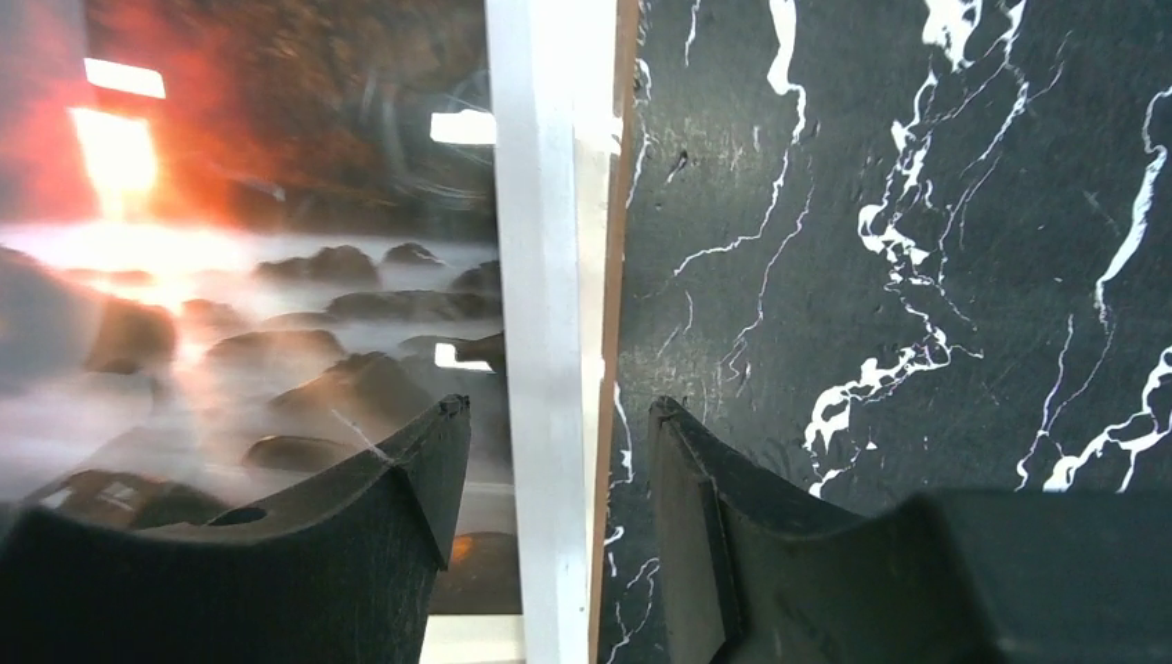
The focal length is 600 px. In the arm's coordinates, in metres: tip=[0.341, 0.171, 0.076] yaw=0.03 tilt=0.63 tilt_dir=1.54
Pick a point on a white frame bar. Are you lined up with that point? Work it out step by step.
White frame bar: pixel (550, 455)
Where the gripper would land if lowered vertically: (555, 352)
Error right in the image: about -0.002 m
Error up in the image: about -0.037 m
Image right, in the arm's axes = (cos(yaw), sin(yaw)) = (cos(0.03), sin(0.03)) = (1.000, 0.030)
Image up, in the arm's axes = (-sin(yaw), cos(yaw)) = (-0.030, 1.000)
Move = error right * image right + error up * image up = -0.002 * (1.000, 0.030) + (-0.037) * (-0.030, 1.000) = (-0.001, -0.037) m
Goal = tip + move = (0.341, 0.171) + (-0.001, -0.037) = (0.340, 0.134) m
Distance to move = sqrt((-0.001)^2 + (-0.037)^2) = 0.037 m
Lined up (within 0.02 m)? 0.037 >= 0.02, so no
